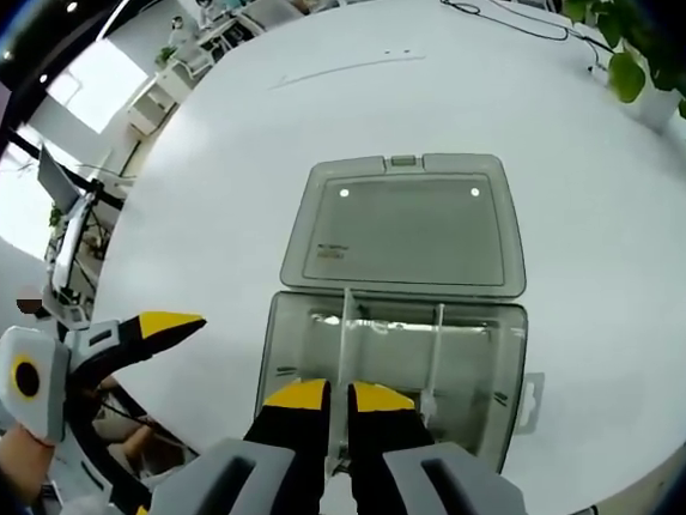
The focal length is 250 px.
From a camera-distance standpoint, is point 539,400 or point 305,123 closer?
point 539,400

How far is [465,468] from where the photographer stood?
0.144ft

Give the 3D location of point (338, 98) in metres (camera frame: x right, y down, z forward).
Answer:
(-0.006, -0.218, 0.298)

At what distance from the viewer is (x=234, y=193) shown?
29.4 centimetres

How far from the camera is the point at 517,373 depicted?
10.3 centimetres

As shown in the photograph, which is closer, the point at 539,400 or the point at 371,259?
the point at 539,400

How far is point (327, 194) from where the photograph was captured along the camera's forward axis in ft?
0.682

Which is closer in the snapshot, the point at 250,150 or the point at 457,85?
the point at 457,85

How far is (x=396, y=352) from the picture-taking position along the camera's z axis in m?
0.169

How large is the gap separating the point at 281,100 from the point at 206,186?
0.603ft

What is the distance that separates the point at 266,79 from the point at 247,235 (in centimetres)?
38.1

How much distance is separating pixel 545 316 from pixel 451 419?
10.1 centimetres

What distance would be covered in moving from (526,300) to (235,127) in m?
0.461

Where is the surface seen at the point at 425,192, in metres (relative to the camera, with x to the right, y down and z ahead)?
(0.063, -0.050, 0.183)

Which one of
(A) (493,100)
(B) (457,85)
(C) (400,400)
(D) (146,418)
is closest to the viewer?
(C) (400,400)

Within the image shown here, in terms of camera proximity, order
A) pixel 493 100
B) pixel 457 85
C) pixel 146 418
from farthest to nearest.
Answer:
pixel 146 418 > pixel 457 85 > pixel 493 100

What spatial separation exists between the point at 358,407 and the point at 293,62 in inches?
22.64

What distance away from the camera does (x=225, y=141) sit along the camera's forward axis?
0.357 metres

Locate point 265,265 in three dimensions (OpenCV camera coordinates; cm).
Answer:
(-7.5, 0.7, 23.5)

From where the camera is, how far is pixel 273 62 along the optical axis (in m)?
0.449

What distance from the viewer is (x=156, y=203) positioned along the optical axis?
0.386m

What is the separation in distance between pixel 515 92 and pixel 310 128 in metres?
0.273

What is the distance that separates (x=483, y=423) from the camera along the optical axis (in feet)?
0.421
